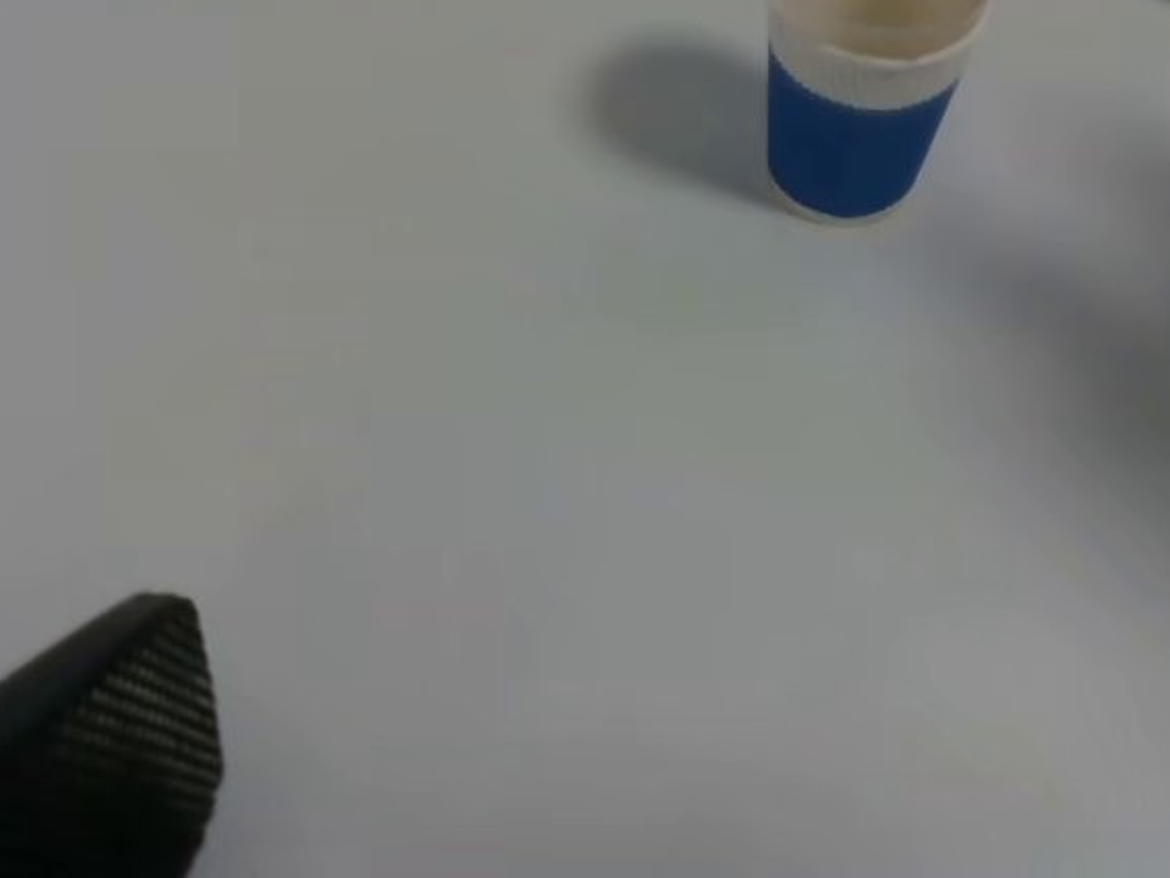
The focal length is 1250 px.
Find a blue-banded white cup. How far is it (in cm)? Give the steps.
Position in the image: (864, 90)
Edge pixels: (771, 53), (968, 53)
Apparent size = 968 - 771 = 197 px
Actual size: about 5.6 cm
Depth = focal length * actual size / apparent size = 1250 * 5.6 / 197 = 35.5 cm
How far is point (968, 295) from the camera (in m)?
0.409
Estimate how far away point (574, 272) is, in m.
0.410
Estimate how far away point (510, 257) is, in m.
0.412
